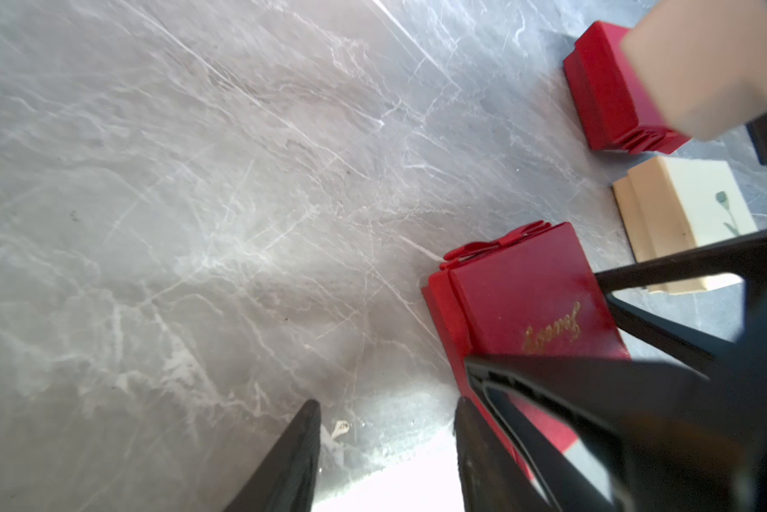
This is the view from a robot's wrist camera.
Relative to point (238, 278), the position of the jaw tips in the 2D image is lower.
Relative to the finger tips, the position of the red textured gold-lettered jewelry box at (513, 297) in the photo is higher.
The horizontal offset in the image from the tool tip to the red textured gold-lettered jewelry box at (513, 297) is 0.056 metres to the right.
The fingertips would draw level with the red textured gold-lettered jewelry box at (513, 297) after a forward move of 0.044 metres.
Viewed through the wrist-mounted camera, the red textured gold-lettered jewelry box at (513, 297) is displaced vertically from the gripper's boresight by 0.012 metres up.
